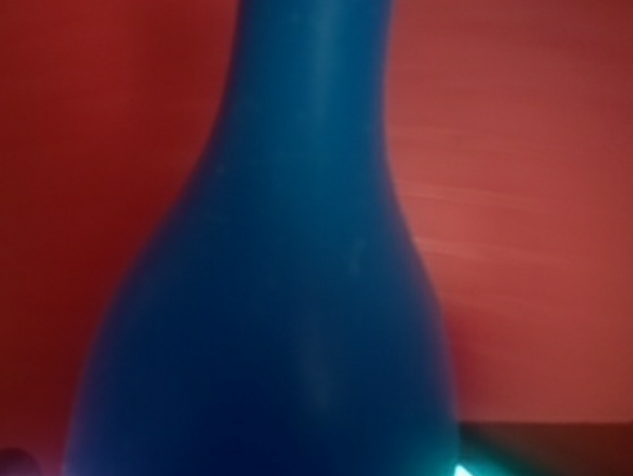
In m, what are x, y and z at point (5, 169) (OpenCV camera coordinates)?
(-0.050, -0.012, 0.084)

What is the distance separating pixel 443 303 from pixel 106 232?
0.193ft

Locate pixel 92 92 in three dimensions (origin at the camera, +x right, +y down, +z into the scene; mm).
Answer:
(-35, -24, 85)

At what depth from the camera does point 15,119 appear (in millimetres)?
83

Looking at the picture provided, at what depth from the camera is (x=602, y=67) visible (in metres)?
0.100

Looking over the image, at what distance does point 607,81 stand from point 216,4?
0.219 ft

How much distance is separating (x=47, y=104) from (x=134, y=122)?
0.014 m

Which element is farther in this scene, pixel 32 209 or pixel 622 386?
pixel 622 386

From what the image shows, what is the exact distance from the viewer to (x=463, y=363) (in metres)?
0.101

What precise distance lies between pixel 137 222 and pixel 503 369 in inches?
2.72

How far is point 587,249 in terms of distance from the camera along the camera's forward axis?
4.05 inches

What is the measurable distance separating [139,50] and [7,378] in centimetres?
6.0

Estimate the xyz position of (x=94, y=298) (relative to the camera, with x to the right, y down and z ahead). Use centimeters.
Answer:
(-3.7, 1.0, 8.8)

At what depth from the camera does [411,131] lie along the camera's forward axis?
9.6 cm

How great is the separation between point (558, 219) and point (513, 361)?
0.026m

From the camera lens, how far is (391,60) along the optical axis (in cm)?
9.4

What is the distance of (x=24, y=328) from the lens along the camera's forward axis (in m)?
0.086

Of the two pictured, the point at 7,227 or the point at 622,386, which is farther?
the point at 622,386

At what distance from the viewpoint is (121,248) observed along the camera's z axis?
0.290 ft

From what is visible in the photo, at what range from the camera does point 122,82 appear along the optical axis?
8.6 centimetres
